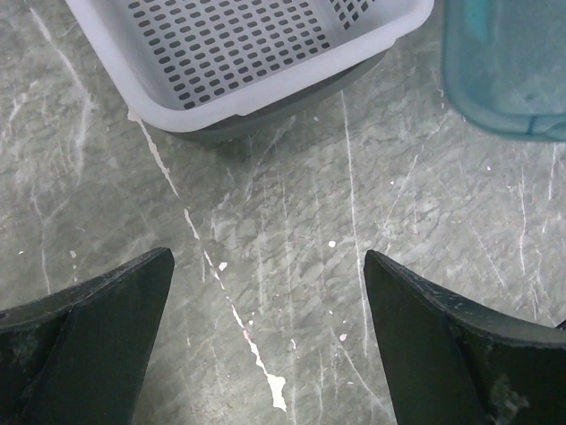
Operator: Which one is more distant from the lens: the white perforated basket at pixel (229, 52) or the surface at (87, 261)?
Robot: the white perforated basket at pixel (229, 52)
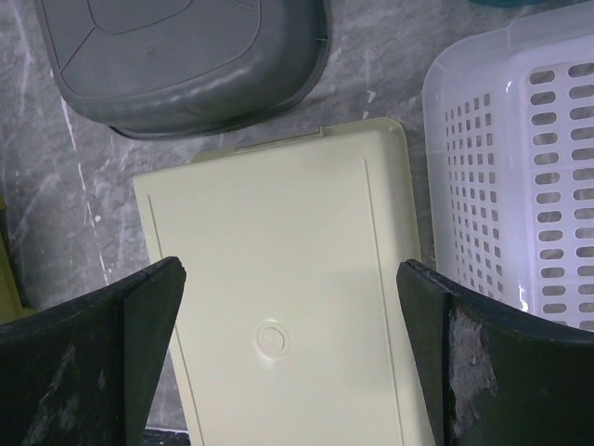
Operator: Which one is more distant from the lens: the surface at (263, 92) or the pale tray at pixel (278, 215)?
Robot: the surface at (263, 92)
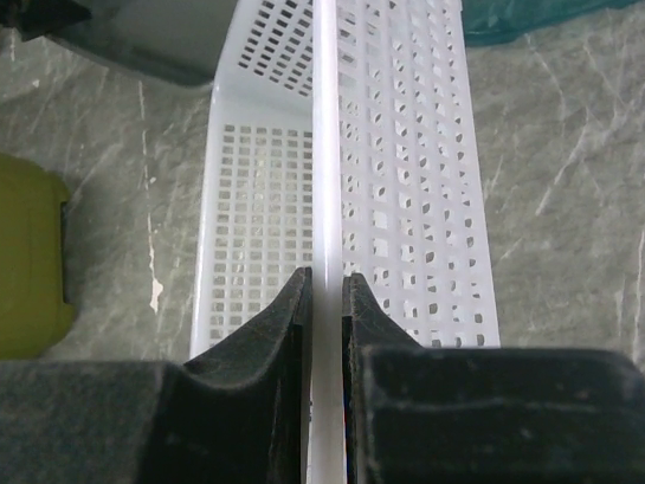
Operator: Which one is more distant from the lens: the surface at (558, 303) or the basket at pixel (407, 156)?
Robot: the surface at (558, 303)
